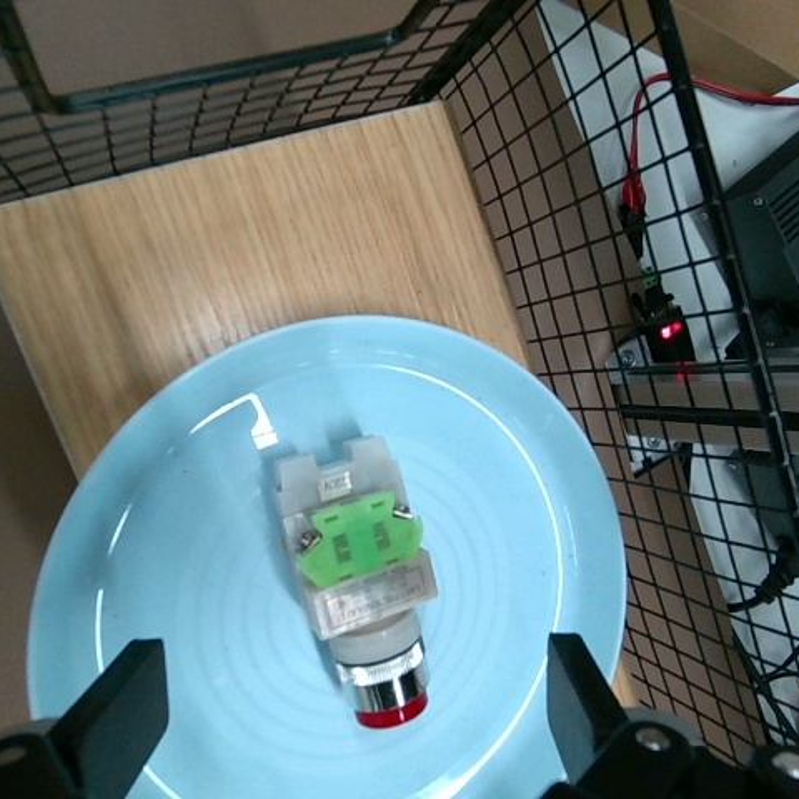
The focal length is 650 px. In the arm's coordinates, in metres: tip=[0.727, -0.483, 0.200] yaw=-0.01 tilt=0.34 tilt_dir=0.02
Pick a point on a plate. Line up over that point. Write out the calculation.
Plate: pixel (165, 550)
Going straight down, the gripper lands at: (344, 624)
Error right in the picture ≈ -0.046 m
Error up in the picture ≈ 0.020 m
Picture right, in the arm's axes = (cos(yaw), sin(yaw)) = (cos(-0.01), sin(-0.01)) = (1.000, -0.010)
Picture up, in the arm's axes = (-sin(yaw), cos(yaw)) = (0.010, 1.000)
Move = error right × picture right + error up × picture up = -0.046 × (1.000, -0.010) + 0.020 × (0.010, 1.000) = (-0.046, 0.020) m
New position = tip + move = (0.727, -0.483) + (-0.046, 0.020) = (0.681, -0.463) m
Distance to move = √((-0.046)² + 0.020²) = 0.050 m
Lined up already (within 0.02 m)? 0.050 ≥ 0.02, so no
